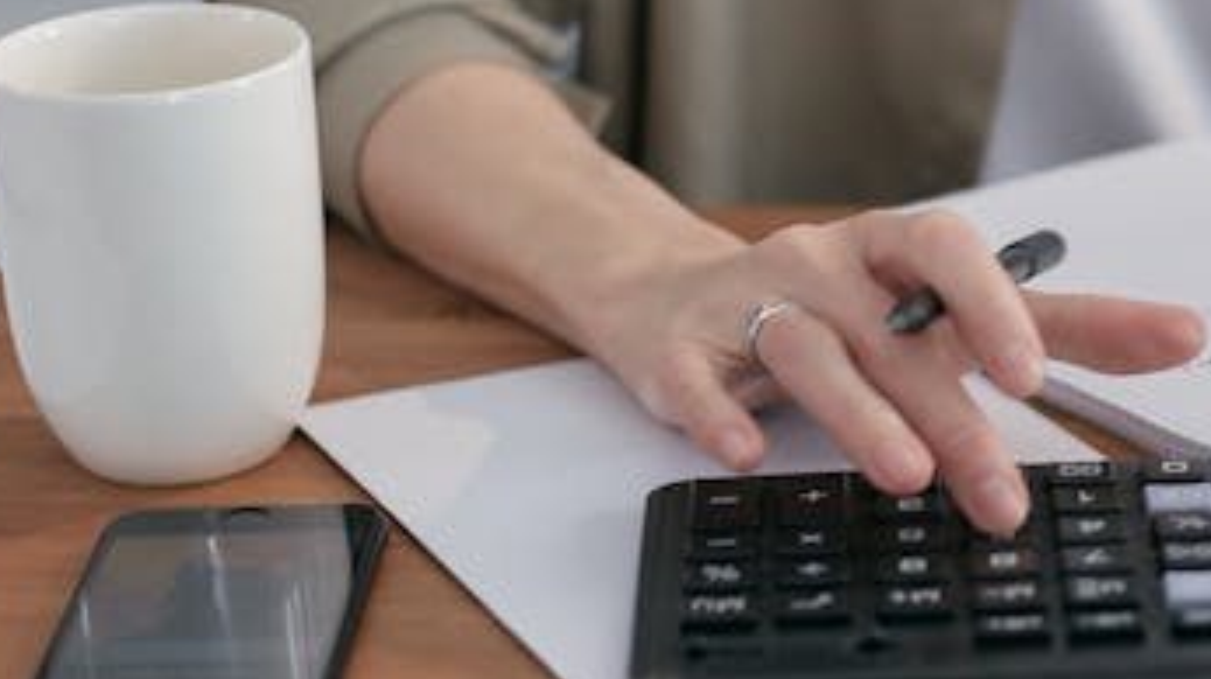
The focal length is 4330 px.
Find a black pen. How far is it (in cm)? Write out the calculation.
Location: (1006, 257)
Edges: (887, 327), (1065, 239)
Apparent span = sqrt((1065 - 887)^2 + (327 - 239)^2) = 199 px
Real span: about 5.2 cm
Distance from the camera = focal length * real span / apparent span = 4330 * 5.2 / 199 = 113.1 cm
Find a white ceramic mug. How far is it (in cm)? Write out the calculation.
Location: (145, 225)
Edges: (82, 15), (222, 474)
Apparent span = sqrt((222 - 82)^2 + (474 - 15)^2) = 480 px
Real span: about 12.1 cm
Distance from the camera = focal length * real span / apparent span = 4330 * 12.1 / 480 = 109.2 cm
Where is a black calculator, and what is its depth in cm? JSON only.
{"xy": [964, 624], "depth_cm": 97.2}
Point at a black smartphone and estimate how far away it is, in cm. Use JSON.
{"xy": [197, 649], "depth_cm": 100.7}
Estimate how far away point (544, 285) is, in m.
1.200
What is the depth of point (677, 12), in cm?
152.7
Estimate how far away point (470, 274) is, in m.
1.240
